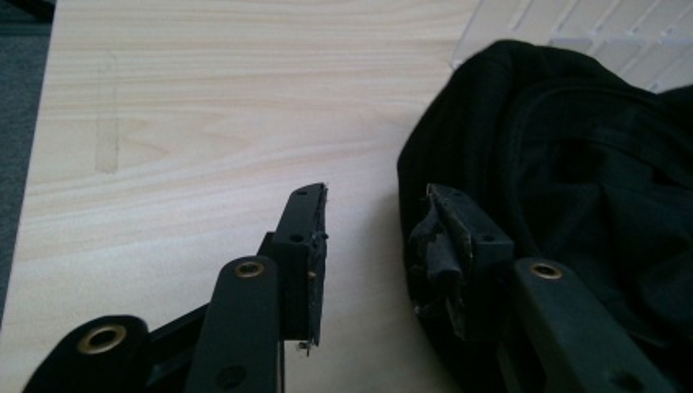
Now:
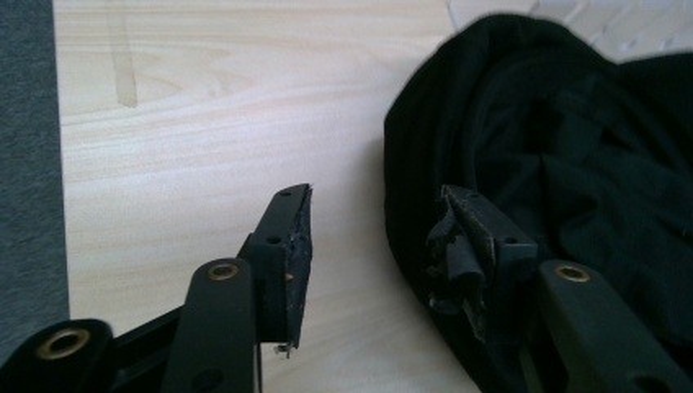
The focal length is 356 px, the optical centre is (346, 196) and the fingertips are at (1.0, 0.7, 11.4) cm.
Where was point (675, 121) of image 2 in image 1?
out of view
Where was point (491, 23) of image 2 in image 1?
[510, 46]
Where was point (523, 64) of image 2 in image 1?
[554, 94]
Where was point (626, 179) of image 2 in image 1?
out of view
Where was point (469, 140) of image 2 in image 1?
[506, 167]
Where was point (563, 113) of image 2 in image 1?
[604, 152]
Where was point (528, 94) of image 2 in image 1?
[559, 132]
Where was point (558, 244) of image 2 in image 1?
[642, 304]
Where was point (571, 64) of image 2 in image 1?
[605, 96]
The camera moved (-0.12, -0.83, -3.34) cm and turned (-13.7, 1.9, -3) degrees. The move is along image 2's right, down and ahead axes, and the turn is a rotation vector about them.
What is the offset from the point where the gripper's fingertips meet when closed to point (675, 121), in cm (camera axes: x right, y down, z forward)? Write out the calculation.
Same point in image 1: out of view, so can't triangulate
Depth ≈ 20.0 cm
Right of the camera ≈ 18.7 cm
Down from the camera ≈ -4.2 cm
Offset = (right, down, depth) − fingertips = (18.7, -4.2, 20.0) − (1.0, 0.7, 11.4) = (17.7, -4.9, 8.6) cm
If I closed now, would that point be between the fingertips? no
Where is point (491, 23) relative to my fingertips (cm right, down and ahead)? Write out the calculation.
Same point in image 1: (510, 46)
Lens distortion: small
Corrected for the turn = (510, 46) rotated by (13.7, -1.9, 3) degrees = (529, -54)
Shift in y = -54 − 23 = -77 px
Pixels from centre = -54 − 196 = -250 px
Depth = (focal length × move down − pixels from centre × move ahead) / shift = (356 × (-0.83) − (-250) × (-3.34)) / (-77) = (-295.48 − 835) / (-77) = -1130.48 / (-77) = 14.7 cm
Right of the camera = (x − centre x) × depth / focal length = (491 − 346) × 14.7 / 356 = 6.0 cm
Down from the camera = (y − centre y) × depth / focal length = (23 − 196) × 14.7 / 356 = -7.1 cm
Offset = (right, down, depth) − fingertips = (6.0, -7.1, 14.7) − (1.0, 0.7, 11.4) = (5.0, -7.8, 3.3) cm
If I closed now, would that point be between the fingertips? no
